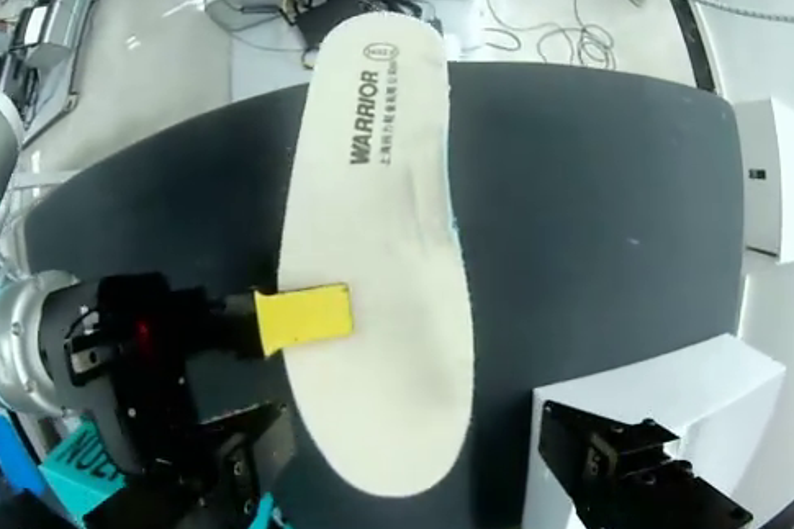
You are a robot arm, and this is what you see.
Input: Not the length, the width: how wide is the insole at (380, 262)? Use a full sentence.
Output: The insole at (380, 262) has a width of 7.9 centimetres.
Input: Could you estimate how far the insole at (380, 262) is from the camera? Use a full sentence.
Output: Seen from the camera, the insole at (380, 262) lies at a depth of 14.4 centimetres.
